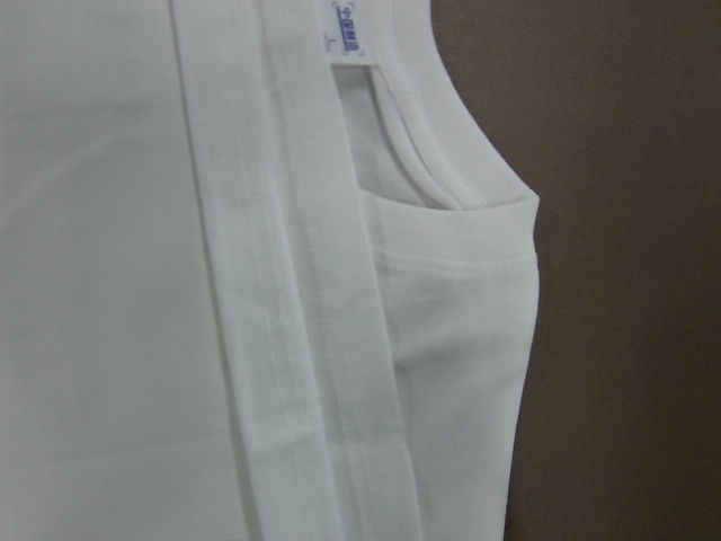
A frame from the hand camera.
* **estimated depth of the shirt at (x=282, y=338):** 7.6 inches.
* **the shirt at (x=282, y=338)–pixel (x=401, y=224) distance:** 2.5 inches.
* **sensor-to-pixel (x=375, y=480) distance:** 7.3 inches.
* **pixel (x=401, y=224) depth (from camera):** 7.9 inches.
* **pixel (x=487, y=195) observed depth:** 8.0 inches.
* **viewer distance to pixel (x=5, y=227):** 7.6 inches.
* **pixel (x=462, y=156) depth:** 8.1 inches.
